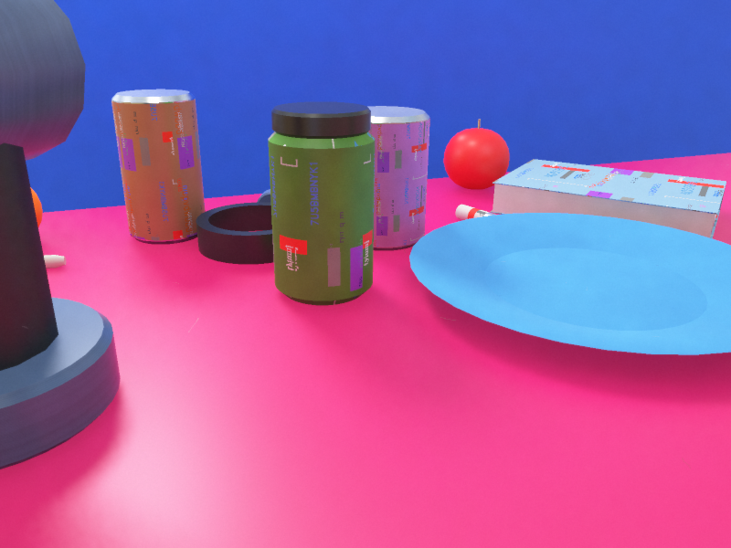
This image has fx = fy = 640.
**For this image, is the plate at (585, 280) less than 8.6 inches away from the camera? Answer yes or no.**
No

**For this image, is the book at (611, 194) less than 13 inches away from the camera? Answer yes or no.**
No

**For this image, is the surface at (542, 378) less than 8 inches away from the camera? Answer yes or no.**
No

